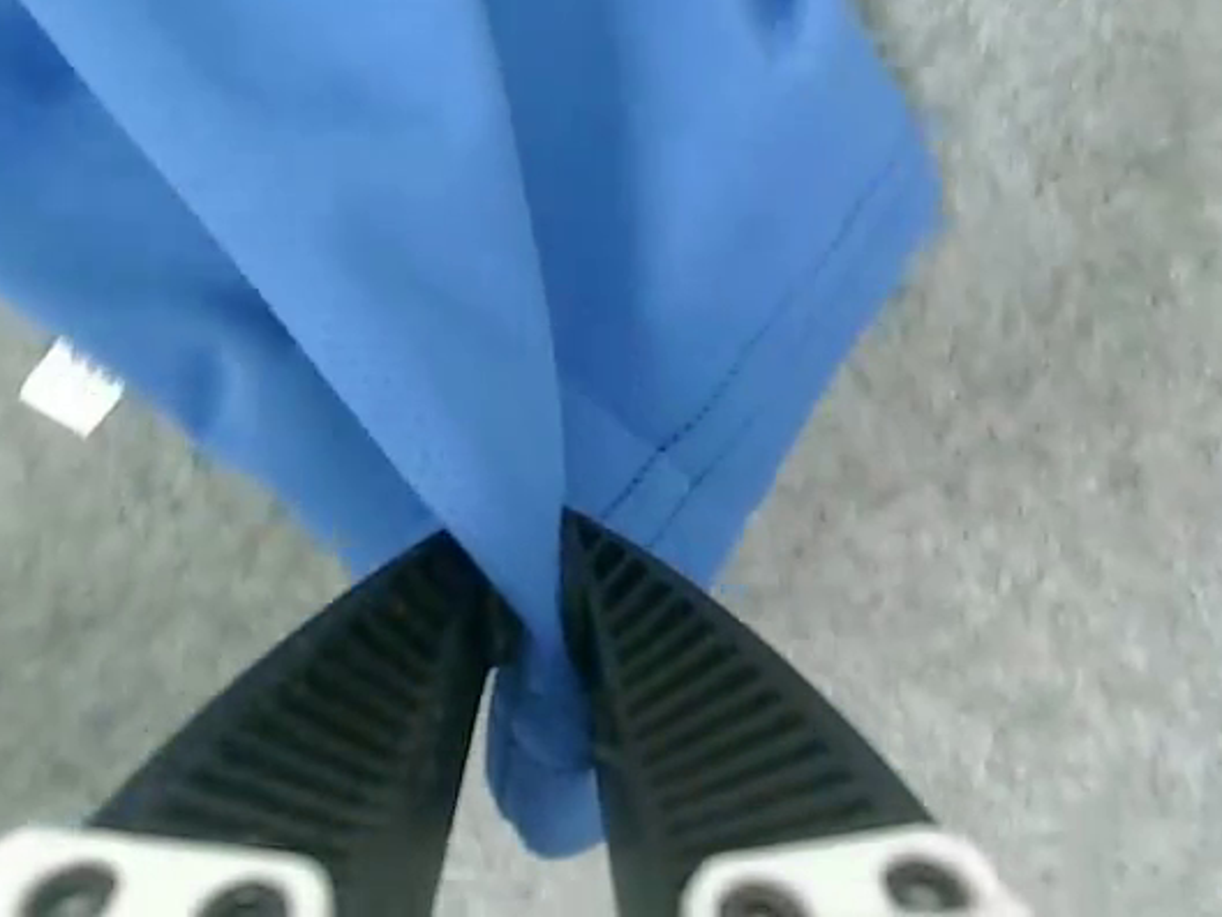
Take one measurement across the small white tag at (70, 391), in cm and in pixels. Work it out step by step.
Physical size ≈ 1.5 cm
Opposite edges: (38, 366), (103, 417)
Size in the image = sqrt((103 - 38)^2 + (417 - 366)^2) = 83 px
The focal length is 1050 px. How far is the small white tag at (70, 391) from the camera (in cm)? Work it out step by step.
Depth = focal length * physical size / size in the image = 1050 * 1.5 / 83 = 19.0 cm
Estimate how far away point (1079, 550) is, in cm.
26.5
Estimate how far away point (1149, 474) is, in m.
0.261
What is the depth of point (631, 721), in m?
0.094
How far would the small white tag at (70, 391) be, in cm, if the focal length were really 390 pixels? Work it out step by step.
Depth = focal length * physical size / size in the image = 390 * 1.5 / 83 = 7.0 cm
